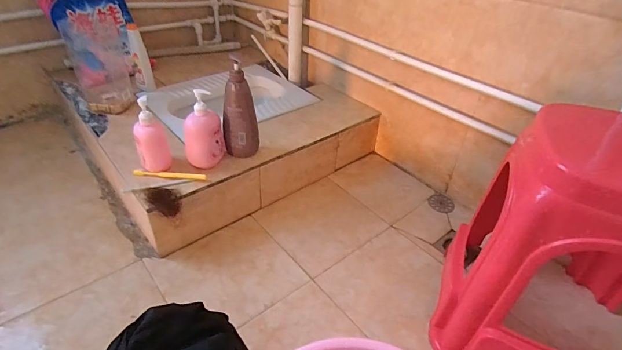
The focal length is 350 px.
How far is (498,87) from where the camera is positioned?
864 mm

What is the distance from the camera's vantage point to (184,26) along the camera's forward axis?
4.770 feet

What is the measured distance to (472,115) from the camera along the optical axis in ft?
3.086

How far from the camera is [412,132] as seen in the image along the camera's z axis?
1.119 m

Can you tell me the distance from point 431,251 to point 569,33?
22.48 inches

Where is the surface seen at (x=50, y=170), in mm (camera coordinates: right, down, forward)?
(-787, -13, 1066)

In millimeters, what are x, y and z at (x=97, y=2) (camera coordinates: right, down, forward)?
(-733, -592, 1211)

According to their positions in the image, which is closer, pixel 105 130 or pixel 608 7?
pixel 608 7

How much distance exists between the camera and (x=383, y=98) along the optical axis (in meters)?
1.133

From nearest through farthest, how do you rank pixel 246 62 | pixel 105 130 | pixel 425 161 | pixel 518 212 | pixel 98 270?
pixel 518 212 < pixel 98 270 < pixel 105 130 < pixel 425 161 < pixel 246 62

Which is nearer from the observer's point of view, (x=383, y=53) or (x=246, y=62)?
(x=383, y=53)

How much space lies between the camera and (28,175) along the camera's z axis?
104.5 cm

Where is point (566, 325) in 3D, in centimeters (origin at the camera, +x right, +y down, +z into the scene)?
(56.1, 33.1, 77.8)

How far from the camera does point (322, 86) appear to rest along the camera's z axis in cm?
131.8

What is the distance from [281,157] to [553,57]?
0.670 meters

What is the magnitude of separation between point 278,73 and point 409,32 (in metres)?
0.557

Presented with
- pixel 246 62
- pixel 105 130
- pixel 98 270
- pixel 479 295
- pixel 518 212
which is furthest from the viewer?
pixel 246 62

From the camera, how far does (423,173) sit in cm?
114.4

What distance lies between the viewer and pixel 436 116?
1030 millimetres

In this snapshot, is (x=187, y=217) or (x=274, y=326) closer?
(x=274, y=326)

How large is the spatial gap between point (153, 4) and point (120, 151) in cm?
75.6

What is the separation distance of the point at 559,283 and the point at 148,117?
3.403ft

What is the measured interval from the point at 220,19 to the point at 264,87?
48.3 cm
